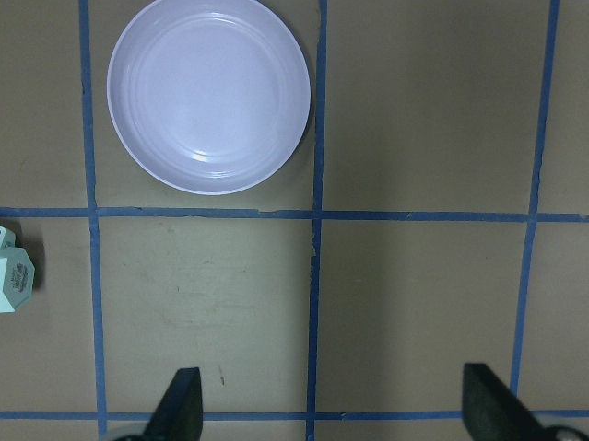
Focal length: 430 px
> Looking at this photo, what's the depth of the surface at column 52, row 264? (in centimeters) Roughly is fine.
47 cm.
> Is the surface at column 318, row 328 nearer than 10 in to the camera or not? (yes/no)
No.
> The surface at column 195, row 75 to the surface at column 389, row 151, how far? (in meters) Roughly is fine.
0.22 m.
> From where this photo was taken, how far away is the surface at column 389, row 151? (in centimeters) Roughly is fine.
46 cm.
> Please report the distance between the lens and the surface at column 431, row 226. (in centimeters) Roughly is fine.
48 cm.
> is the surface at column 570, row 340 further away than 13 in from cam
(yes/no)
Yes.
